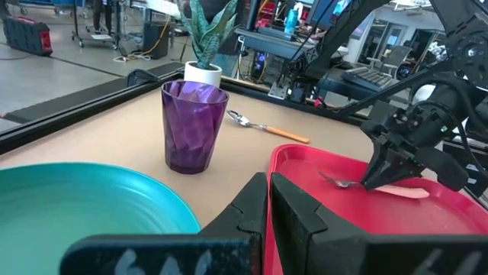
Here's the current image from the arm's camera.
If the arm swaps the places of the cup and the orange-tan handle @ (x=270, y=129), which way does the orange-tan handle travel in the image, right or left?
A: left
B: right
A
Sorting objects by depth in ascending order, with depth measured from the camera, which comes last, the cup or the orange-tan handle?
A: the cup
B: the orange-tan handle
B
Suppose someone exchanges the positions of the cup and the orange-tan handle; where would the orange-tan handle sit relative to the cup in the photo, right or left?
A: left
B: right
A
After exchanging the positions of the cup and the orange-tan handle, would the camera see the orange-tan handle as the nearer of the two?
A: no
B: yes
B
